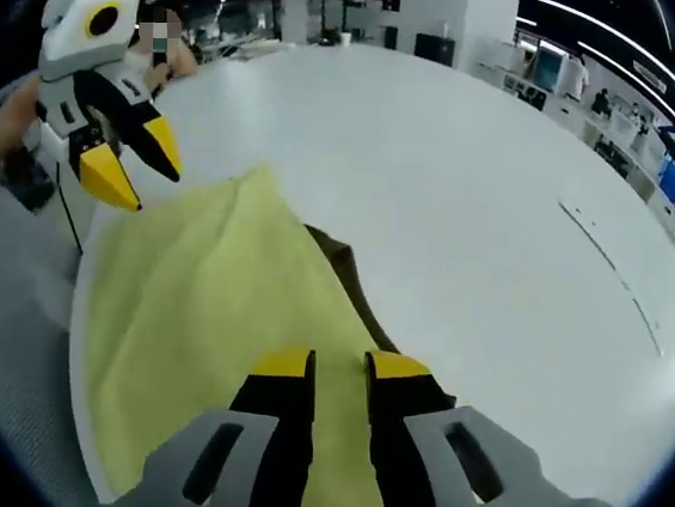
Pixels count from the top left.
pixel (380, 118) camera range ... 0.345 m
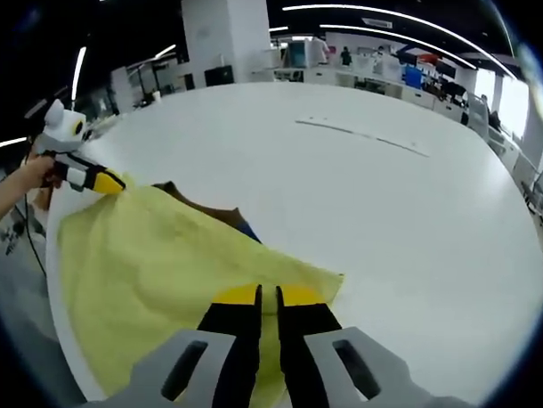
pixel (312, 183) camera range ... 0.222 m
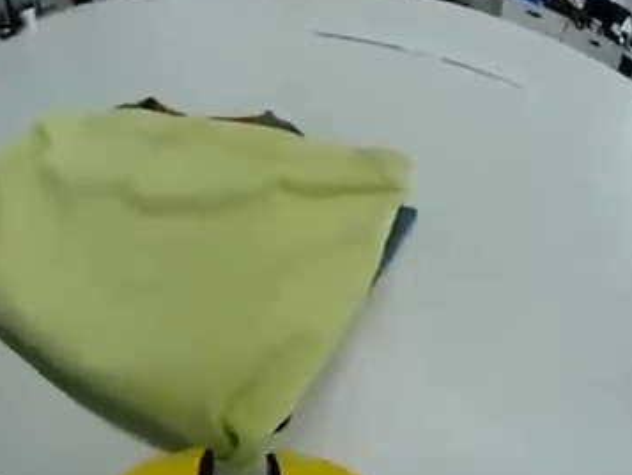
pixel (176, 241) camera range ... 0.192 m
